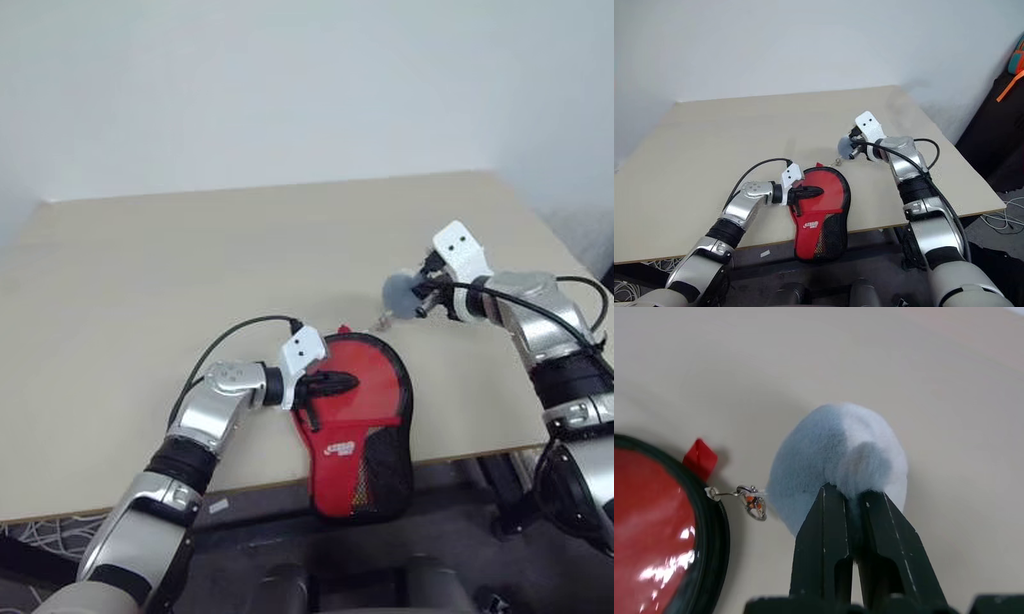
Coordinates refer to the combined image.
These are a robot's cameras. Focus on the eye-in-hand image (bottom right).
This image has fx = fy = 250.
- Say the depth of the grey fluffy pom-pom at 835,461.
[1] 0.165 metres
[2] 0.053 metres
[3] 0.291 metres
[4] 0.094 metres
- 4
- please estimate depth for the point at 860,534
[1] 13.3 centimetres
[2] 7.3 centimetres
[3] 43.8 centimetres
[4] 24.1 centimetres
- 2
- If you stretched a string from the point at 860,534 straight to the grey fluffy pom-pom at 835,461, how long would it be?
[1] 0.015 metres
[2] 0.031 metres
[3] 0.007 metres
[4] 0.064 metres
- 2
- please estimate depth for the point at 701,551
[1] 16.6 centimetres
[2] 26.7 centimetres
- 1
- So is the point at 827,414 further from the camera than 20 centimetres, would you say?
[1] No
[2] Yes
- 1
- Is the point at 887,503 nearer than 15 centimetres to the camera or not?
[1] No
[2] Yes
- 2
